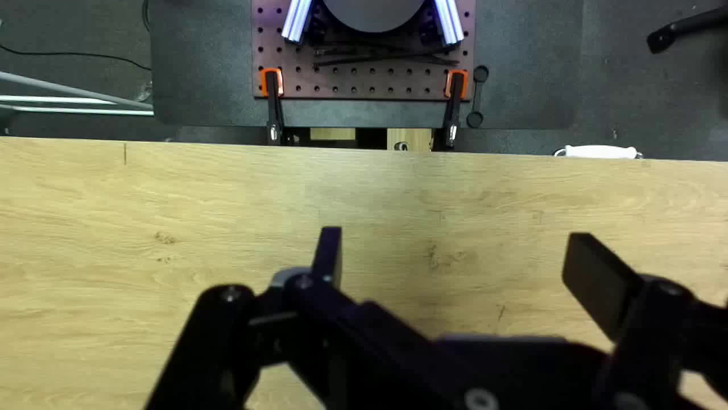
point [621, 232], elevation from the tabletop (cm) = 0.0
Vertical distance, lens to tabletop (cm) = 51.7
